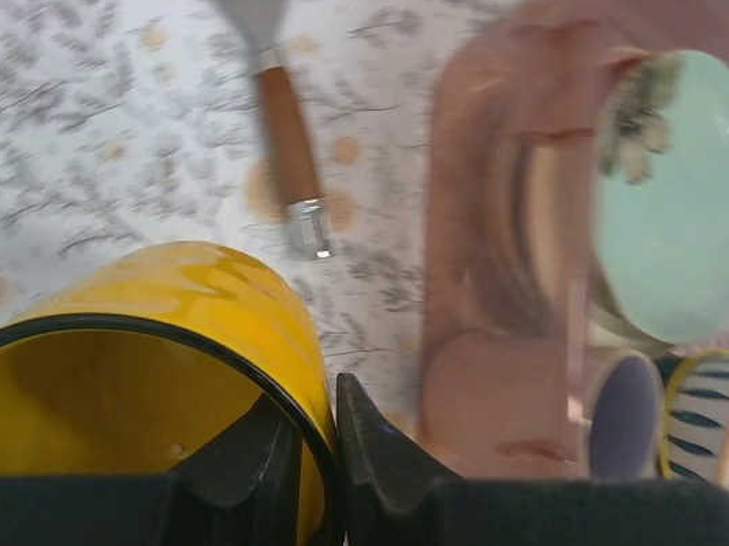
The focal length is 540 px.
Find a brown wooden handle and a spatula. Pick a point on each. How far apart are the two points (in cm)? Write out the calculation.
Brown wooden handle: at (294, 164), depth ≈ 30.9 cm
Spatula: at (255, 4), depth ≈ 31.0 cm
Gap across the image ≈ 9.7 cm
Depth gap = 31.0 - 30.9 = 0.1 cm
Straight-line distance = sqrt(gap across the image^2 + depth gap^2) = sqrt(9.7^2 + 0.1^2) = 9.7 cm
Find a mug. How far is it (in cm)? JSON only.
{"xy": [130, 367], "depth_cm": 17.6}
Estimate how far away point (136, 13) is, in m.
0.290
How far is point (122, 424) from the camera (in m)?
0.173
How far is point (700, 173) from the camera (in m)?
0.379
